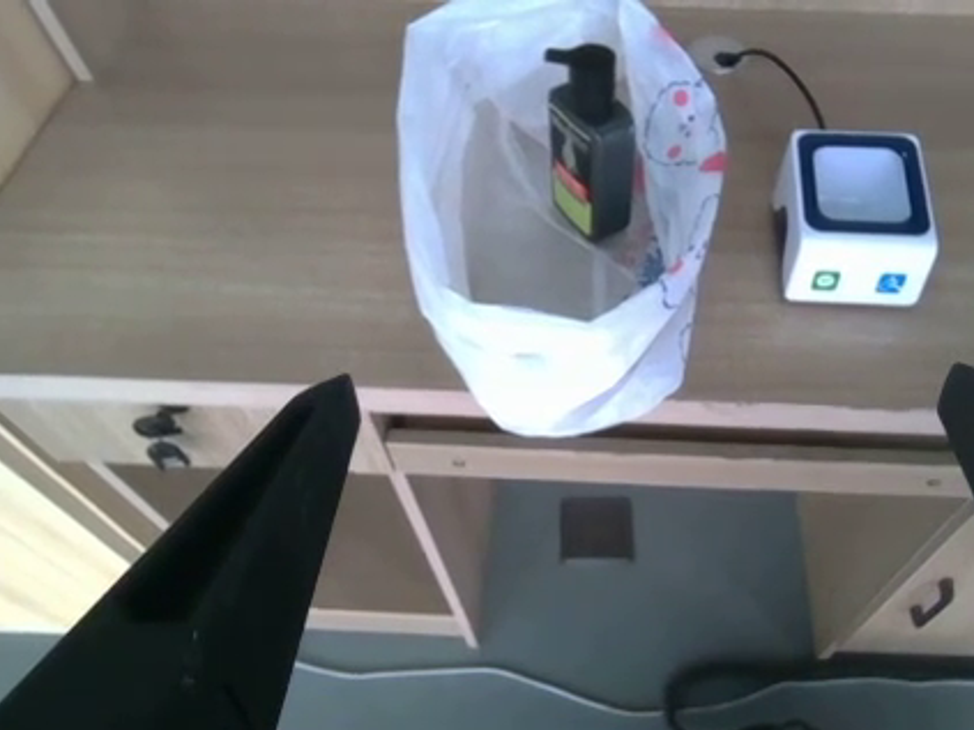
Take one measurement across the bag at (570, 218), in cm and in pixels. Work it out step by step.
Actual span ≈ 19.2 cm
Endpoints: (404, 218), (714, 218)
Span in pixels = 714 - 404 = 310 px
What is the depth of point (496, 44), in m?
0.583
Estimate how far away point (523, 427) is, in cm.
46.7
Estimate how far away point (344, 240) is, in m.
0.588
